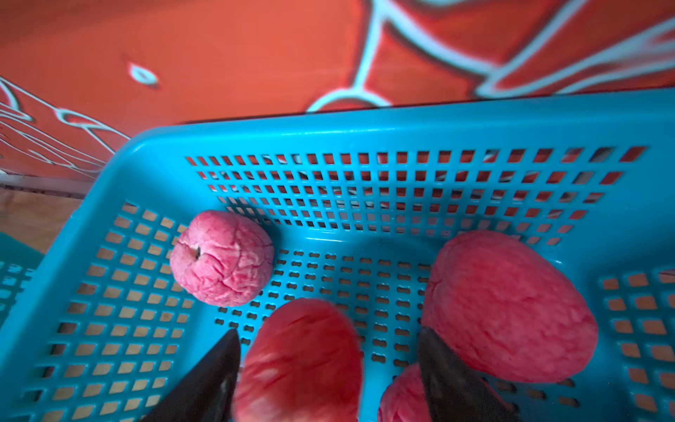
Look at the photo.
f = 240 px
closer to viewer pixel 561,85 vs pixel 151,273	pixel 561,85
depth reading for pixel 140,31	131 millimeters
sensor-to-pixel 499,376 distance	107 millimeters
pixel 303,170 depth	155 millimeters
pixel 499,197 z-depth	137 millimeters
distance camera to pixel 320,47	116 millimeters
